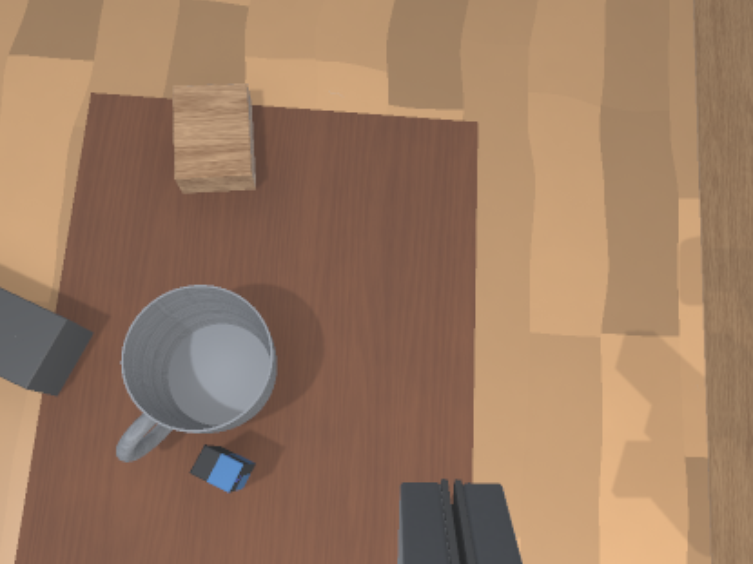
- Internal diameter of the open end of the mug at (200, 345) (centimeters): 8.4
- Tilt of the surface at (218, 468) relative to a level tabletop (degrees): 0
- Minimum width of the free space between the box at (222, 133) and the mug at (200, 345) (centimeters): 9.6
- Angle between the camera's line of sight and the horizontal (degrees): 72
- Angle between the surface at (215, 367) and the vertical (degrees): 90
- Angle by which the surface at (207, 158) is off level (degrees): 0
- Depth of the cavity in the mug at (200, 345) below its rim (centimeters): 6.9
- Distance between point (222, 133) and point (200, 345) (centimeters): 15.3
